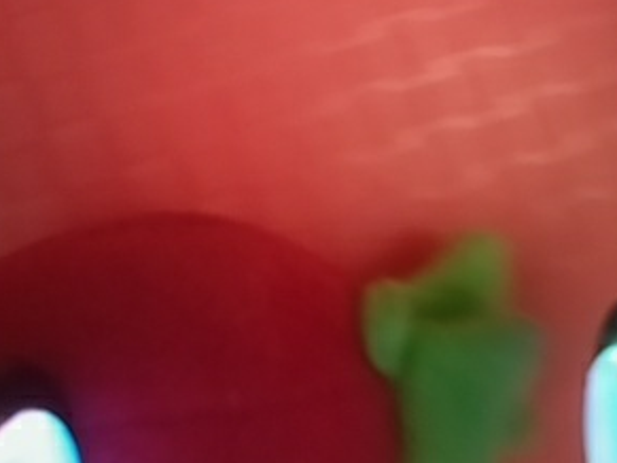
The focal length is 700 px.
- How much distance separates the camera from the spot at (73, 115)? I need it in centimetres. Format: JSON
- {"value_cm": 10}
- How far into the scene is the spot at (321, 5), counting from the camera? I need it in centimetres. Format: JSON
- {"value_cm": 10}
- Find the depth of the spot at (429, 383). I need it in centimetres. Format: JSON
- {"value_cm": 9}
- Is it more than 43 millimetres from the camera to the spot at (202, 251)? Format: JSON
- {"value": true}
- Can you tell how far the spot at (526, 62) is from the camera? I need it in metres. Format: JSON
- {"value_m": 0.10}
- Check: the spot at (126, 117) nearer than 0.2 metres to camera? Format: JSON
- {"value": true}
